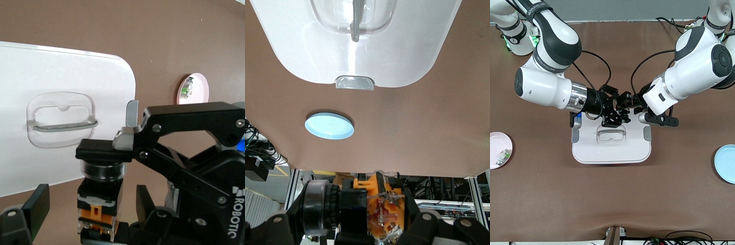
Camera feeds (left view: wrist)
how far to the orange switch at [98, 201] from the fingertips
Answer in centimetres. That's about 4 cm.
